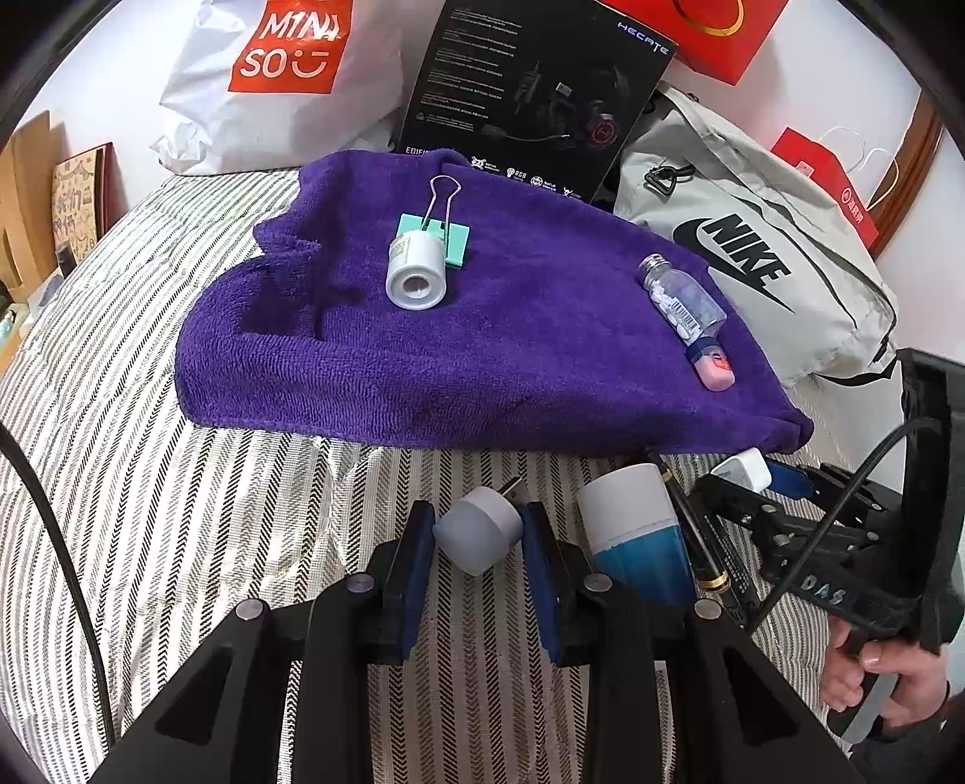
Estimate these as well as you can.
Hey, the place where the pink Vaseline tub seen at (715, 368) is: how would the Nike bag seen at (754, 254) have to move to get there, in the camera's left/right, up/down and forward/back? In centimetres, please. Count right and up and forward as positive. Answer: -10.5, -12.5, -4.2
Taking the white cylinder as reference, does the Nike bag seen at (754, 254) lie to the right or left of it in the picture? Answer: right
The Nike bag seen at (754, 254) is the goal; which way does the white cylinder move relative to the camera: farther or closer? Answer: farther
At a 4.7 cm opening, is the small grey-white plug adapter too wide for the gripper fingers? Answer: no
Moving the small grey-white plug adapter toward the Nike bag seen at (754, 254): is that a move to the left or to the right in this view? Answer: right
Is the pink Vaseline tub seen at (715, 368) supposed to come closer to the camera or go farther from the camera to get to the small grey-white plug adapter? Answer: closer
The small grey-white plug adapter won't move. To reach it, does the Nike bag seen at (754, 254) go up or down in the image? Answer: down
